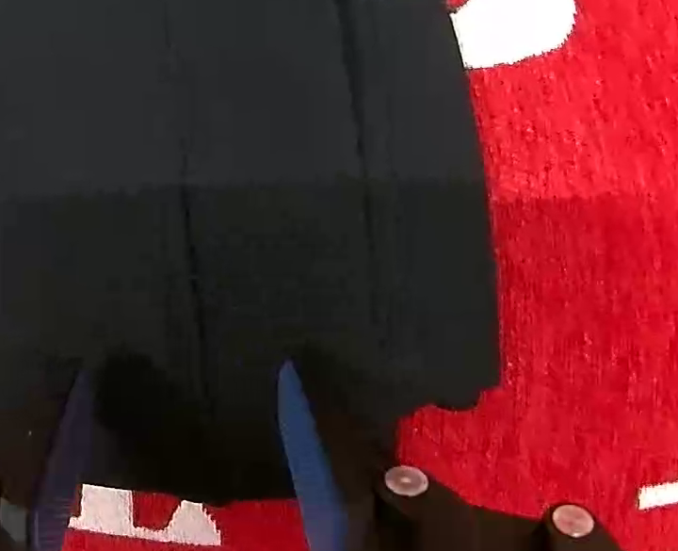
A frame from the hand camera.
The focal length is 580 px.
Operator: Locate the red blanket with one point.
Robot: (x=669, y=246)
